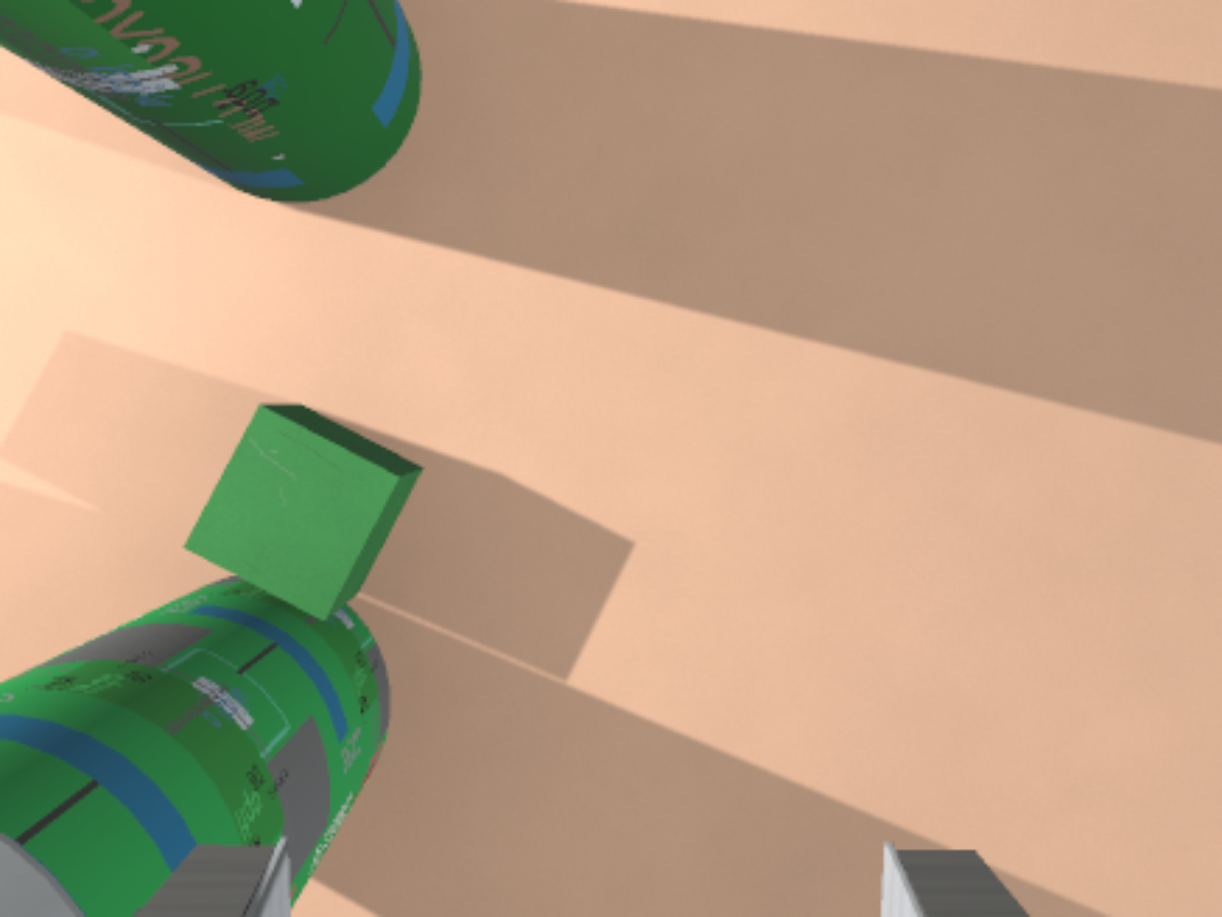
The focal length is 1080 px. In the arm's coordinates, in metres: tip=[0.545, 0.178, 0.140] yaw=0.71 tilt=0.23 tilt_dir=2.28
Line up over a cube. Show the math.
Cube: pixel (303, 507)
Going straight down, the gripper lands at: (587, 584)
Gap right in the picture ~ -0.052 m
Gap up in the picture ~ 0.019 m
Picture right, in the arm's axes = (cos(yaw), sin(yaw)) = (cos(0.71), sin(0.71)) = (0.758, 0.652)
Picture up, in the arm's axes = (-sin(yaw), cos(yaw)) = (-0.652, 0.758)
Move = gap right * picture right + gap up * picture up = -0.052 * (0.758, 0.652) + 0.019 * (-0.652, 0.758) = (-0.052, -0.020) m
New position = tip + move = (0.545, 0.178) + (-0.052, -0.020) = (0.493, 0.158) m
Distance to move = sqrt((-0.052)**2 + (-0.020)**2) = 0.056 m
Lined up before the move (within 0.02 m)? 0.056 >= 0.02, so no
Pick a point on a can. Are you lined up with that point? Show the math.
Can: pixel (51, 803)
Going straight down, the gripper lands at: (587, 584)
Gap right in the picture ~ -0.052 m
Gap up in the picture ~ -0.001 m
Picture right, in the arm's axes = (cos(yaw), sin(yaw)) = (cos(0.71), sin(0.71)) = (0.758, 0.652)
Picture up, in the arm's axes = (-sin(yaw), cos(yaw)) = (-0.652, 0.758)
Move = gap right * picture right + gap up * picture up = -0.052 * (0.758, 0.652) + (-0.001) * (-0.652, 0.758) = (-0.039, -0.035) m
New position = tip + move = (0.545, 0.178) + (-0.039, -0.035) = (0.506, 0.143) m
Distance to move = sqrt((-0.039)**2 + (-0.035)**2) = 0.052 m
Lined up (within 0.02 m)? 0.052 >= 0.02, so no
